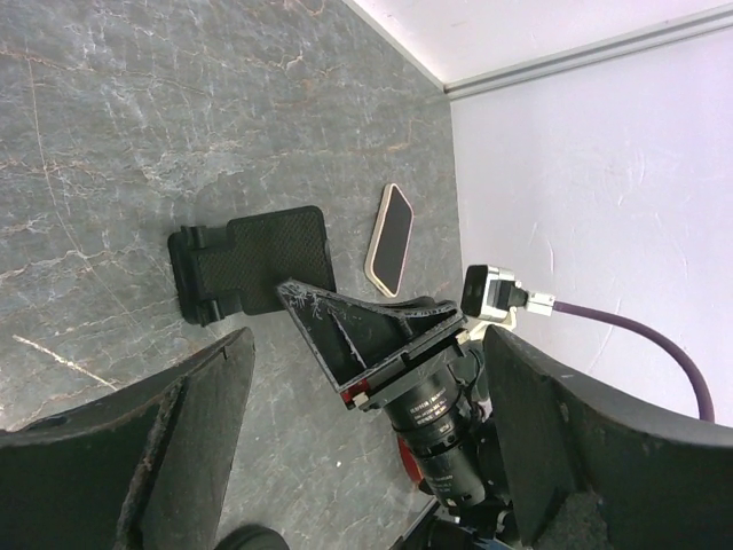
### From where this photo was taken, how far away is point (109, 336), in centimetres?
28.4

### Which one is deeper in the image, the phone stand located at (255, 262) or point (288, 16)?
point (288, 16)

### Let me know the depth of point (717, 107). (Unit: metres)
0.729

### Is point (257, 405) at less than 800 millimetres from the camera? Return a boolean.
true

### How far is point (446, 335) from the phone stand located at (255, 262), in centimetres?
14.1

